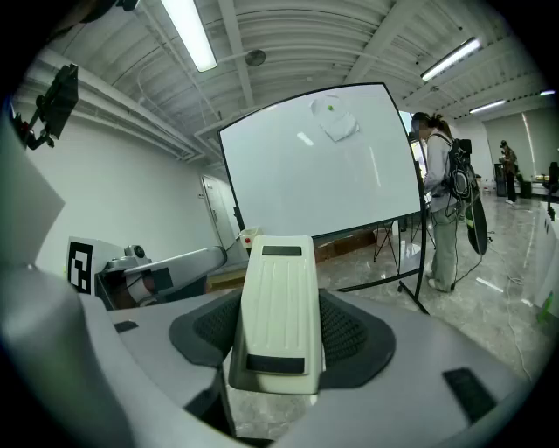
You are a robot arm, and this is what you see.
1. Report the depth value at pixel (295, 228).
896 mm
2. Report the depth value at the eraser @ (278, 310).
80 mm
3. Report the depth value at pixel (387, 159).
670 mm
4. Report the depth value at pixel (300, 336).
68 mm
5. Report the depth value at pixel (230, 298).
75 mm
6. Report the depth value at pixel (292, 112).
726 mm
